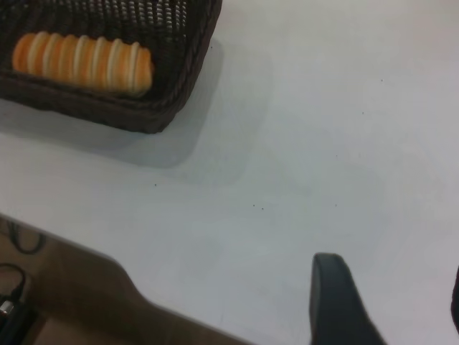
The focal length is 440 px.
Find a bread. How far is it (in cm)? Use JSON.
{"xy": [118, 67], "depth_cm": 47.1}
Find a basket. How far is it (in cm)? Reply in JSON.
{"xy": [174, 28], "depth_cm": 53.7}
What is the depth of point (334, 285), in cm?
10.5
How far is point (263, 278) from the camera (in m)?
0.429
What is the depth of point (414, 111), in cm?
52.8
